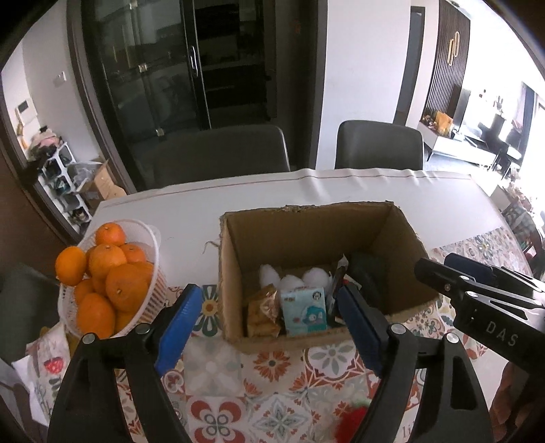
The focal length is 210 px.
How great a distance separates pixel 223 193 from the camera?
1.635 feet

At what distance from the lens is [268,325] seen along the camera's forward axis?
0.848 feet

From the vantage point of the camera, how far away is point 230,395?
0.234 metres

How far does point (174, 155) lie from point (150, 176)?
1.263 m

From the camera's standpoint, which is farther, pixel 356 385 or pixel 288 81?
pixel 288 81

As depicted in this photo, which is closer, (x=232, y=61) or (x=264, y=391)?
(x=264, y=391)

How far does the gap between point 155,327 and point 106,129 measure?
5.441 ft

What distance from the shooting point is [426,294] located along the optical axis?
187mm

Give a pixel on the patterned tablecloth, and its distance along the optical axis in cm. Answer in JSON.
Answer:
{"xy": [272, 371], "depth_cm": 25.9}

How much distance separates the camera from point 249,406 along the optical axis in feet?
0.734

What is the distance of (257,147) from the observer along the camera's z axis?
0.505m

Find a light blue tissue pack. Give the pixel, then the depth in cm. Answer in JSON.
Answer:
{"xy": [304, 311], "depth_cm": 23.4}

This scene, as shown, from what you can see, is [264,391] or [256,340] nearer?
[256,340]

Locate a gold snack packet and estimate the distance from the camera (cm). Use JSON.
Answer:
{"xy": [262, 312], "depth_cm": 26.4}

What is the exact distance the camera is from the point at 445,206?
0.460m

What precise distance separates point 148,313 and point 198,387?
0.139 metres

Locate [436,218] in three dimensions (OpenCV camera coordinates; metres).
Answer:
(0.449, -0.035, 0.432)

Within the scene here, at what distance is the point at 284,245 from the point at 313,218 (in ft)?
0.207

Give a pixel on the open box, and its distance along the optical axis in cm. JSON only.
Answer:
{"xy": [306, 232], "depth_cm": 28.2}

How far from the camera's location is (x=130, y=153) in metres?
1.283

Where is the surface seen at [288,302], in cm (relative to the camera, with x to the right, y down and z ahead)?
(2.2, 8.3, 23.6)
